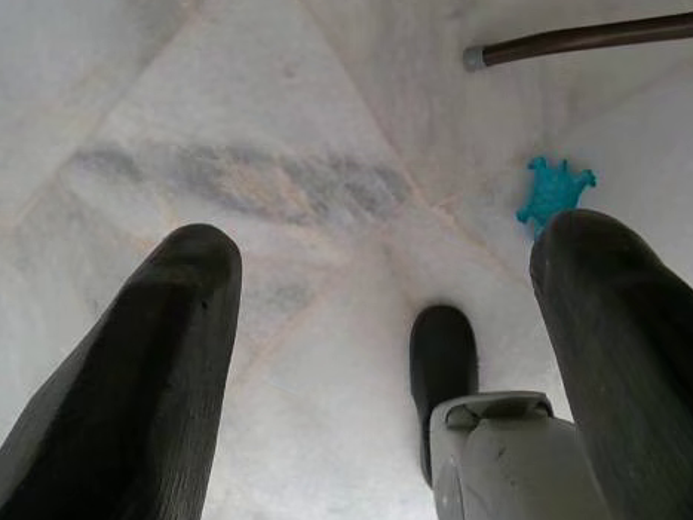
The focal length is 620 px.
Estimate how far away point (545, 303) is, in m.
0.102
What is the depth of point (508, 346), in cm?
65.2
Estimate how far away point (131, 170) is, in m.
0.700
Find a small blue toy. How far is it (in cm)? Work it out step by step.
Position in the image: (557, 190)
Endpoints: (518, 218), (568, 169)
Size in the image = √((568 - 518)² + (218 - 169)²) = 70 px
Physical size ≈ 7.2 cm
Distance = focal length · physical size / size in the image = 620 · 7.2 / 70 = 63.8 cm
